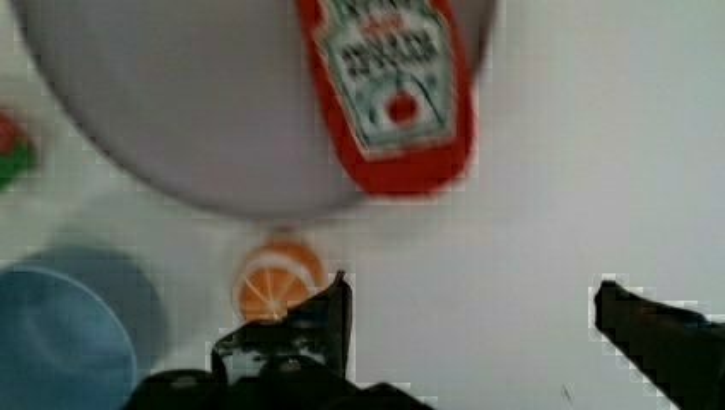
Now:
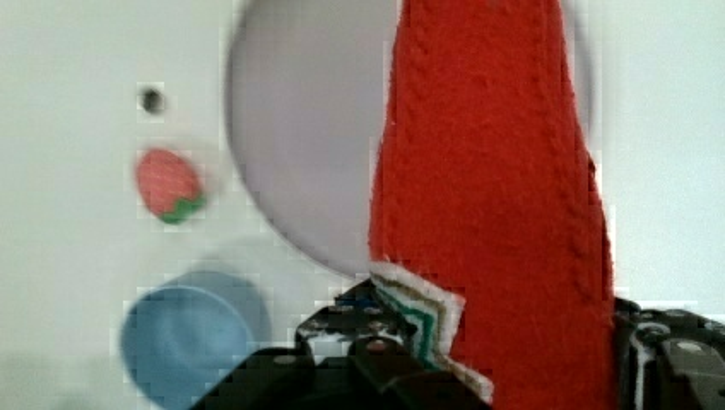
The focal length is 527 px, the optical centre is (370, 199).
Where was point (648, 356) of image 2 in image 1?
on the gripper
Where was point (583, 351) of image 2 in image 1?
moved
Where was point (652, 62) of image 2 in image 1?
out of view
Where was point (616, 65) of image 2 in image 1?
out of view
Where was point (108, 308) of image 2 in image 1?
out of view
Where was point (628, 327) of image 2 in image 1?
on the gripper
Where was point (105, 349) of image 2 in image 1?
out of view
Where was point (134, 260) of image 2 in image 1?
out of view
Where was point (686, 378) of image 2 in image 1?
on the gripper
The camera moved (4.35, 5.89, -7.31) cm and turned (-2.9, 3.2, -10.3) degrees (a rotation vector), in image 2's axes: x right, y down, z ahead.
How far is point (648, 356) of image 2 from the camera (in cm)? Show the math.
Same point in image 1: it moves with the camera, so can't triangulate
Depth ≈ 11.3 cm
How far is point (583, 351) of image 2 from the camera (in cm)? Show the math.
Same point in image 1: it moved, so can't triangulate
Depth ≈ 13.2 cm
